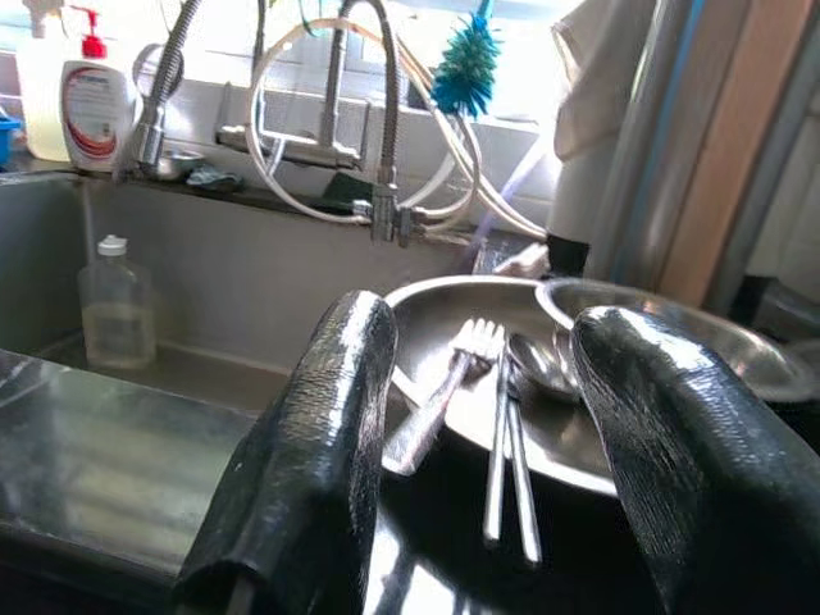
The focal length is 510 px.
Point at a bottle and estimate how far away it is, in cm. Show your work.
Location: (115, 287)
Opposite edges: (111, 234), (121, 367)
Size in the image = √((121 - 111)² + (367 - 234)²) = 133 px
Actual size ≈ 17.0 cm
Depth = focal length × actual size / size in the image = 510 × 17.0 / 133 = 65.2 cm
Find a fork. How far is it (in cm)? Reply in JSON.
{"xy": [477, 345], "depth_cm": 27.7}
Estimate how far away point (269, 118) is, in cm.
65.2
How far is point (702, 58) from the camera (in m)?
0.335
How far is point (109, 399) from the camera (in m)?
0.208
